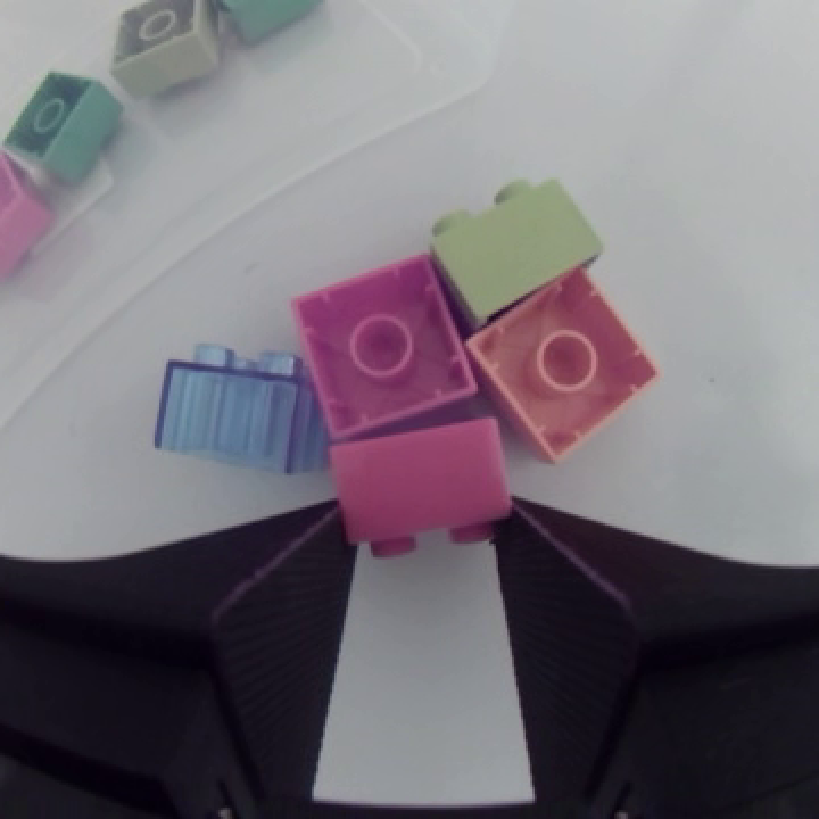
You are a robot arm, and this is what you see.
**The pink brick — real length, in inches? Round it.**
around 1 inch

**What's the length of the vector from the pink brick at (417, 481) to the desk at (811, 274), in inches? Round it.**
It comes to 6 inches.

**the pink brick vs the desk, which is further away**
The desk, by depth.

